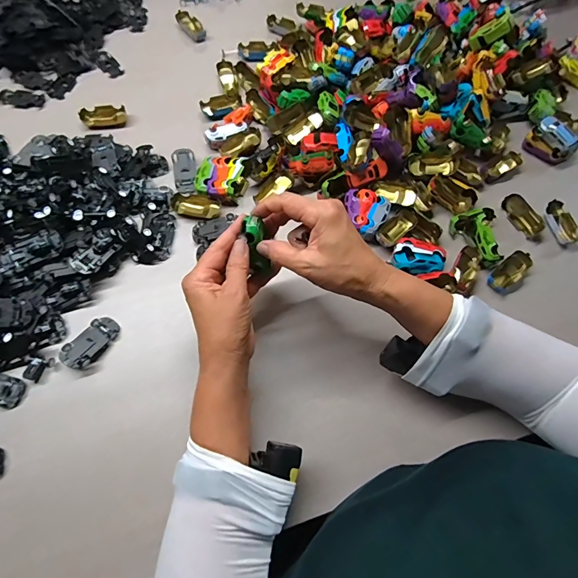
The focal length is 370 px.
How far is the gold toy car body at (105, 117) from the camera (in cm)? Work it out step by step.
Opposite edges: (79, 119), (127, 115)
True size ~ 7.1 cm
Size in pixels = sqrt((127 - 79)**2 + (119 - 115)**2) = 48 px
Depth = focal length * true size / size in pixels = 370 * 7.1 / 48 = 54.7 cm
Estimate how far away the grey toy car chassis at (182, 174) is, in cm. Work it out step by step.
Opposite edges: (182, 148), (188, 194)
True size ~ 6.5 cm
Size in pixels = sqrt((188 - 182)**2 + (194 - 148)**2) = 46 px
Depth = focal length * true size / size in pixels = 370 * 6.5 / 46 = 52.3 cm
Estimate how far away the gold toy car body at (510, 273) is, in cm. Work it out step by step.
Opposite edges: (493, 290), (529, 254)
True size ~ 6.6 cm
Size in pixels = sqrt((529 - 493)**2 + (290 - 254)**2) = 51 px
Depth = focal length * true size / size in pixels = 370 * 6.6 / 51 = 47.9 cm
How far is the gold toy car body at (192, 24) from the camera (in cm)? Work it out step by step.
Opposite edges: (177, 12), (205, 40)
True size ~ 6.9 cm
Size in pixels = sqrt((205 - 177)**2 + (40 - 12)**2) = 40 px
Depth = focal length * true size / size in pixels = 370 * 6.9 / 40 = 63.8 cm
